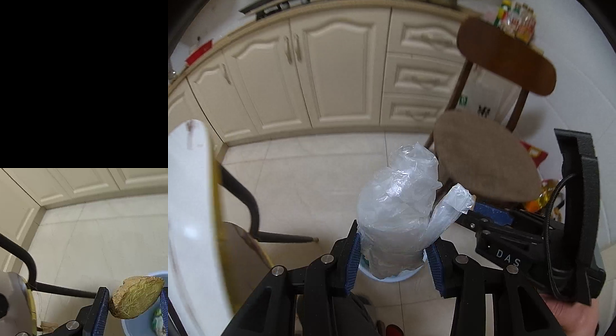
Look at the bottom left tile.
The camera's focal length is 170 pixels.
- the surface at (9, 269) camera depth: 51 in.
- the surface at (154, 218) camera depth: 34 in.
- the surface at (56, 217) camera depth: 56 in.
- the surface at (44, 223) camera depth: 59 in.
